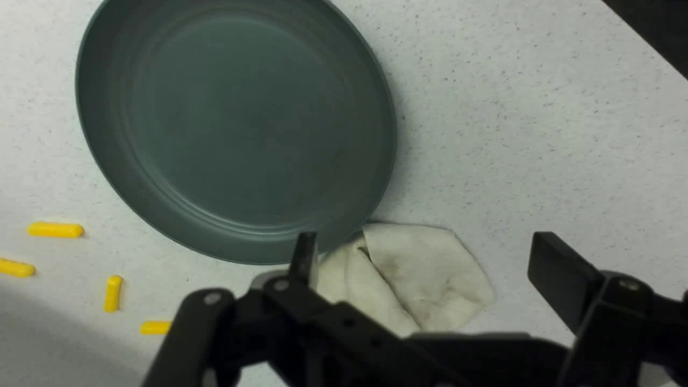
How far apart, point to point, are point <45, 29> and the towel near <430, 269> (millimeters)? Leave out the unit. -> 390
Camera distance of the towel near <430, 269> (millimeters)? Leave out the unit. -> 384
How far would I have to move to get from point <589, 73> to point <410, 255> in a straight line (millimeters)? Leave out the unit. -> 209
